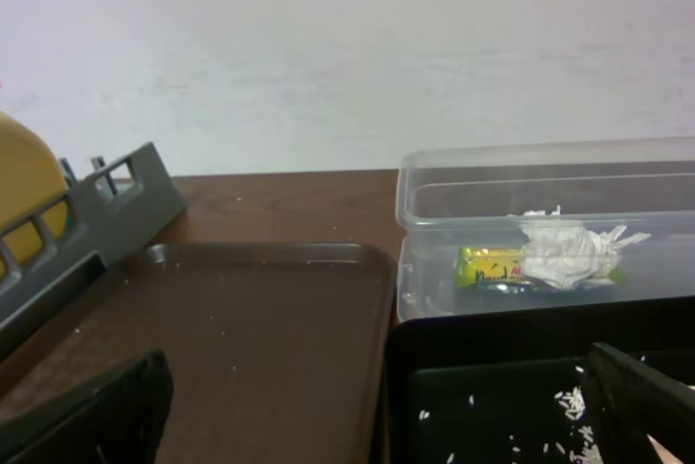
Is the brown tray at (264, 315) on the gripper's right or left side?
left
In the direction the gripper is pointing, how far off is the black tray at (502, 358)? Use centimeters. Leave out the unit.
15.9
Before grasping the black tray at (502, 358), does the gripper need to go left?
No
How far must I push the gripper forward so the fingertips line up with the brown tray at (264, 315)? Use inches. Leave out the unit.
9.0
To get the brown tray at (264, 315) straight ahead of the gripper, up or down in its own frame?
down
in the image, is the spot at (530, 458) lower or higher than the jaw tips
Lower
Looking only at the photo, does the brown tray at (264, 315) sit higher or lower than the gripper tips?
Higher
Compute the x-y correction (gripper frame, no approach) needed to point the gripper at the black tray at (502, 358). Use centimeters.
right by 9.4, down by 13.4
